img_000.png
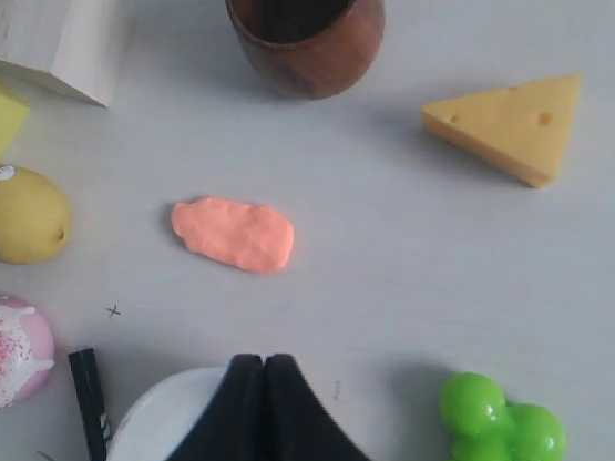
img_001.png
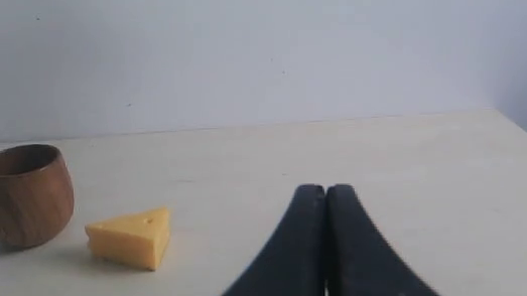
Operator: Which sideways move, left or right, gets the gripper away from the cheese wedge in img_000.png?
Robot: Left.
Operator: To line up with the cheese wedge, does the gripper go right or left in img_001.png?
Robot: Left.
